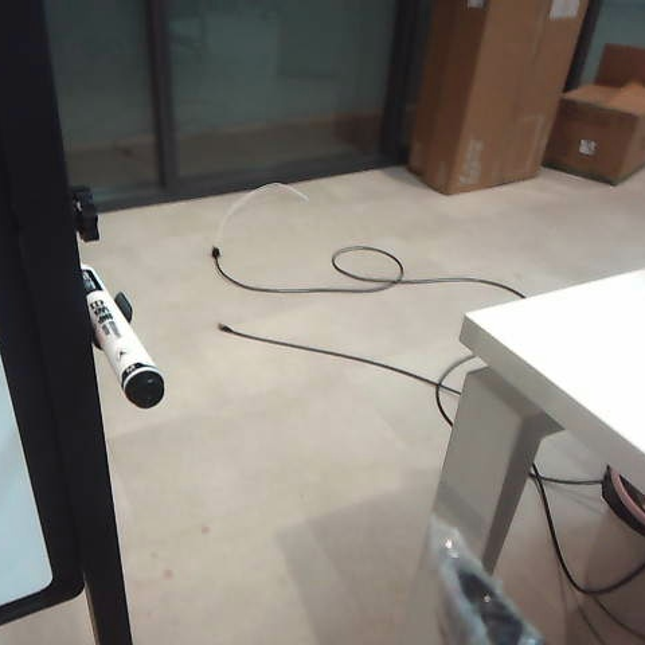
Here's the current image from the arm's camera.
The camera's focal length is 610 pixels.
Prompt: Sighting down the gripper, is the small black bracket at pixel column 86, row 214 within 4 cm of that line?
Response: no

Prompt: Is the small black bracket at pixel column 86, row 214 beyond where the jaws end up after a 38 cm advance along their pointing direction?
Response: no

Prompt: What lateral offset do the fingertips have to make up to be aligned with the pen at pixel column 122, row 354? A rough figure will do. Reply in plain English.
Response: Probably 4 cm to the left.

Prompt: How far forward is the pen at pixel column 122, row 354, measured from the fingertips along where the gripper points? A rough figure will do. Reply in plain English.
Response: Approximately 13 cm.

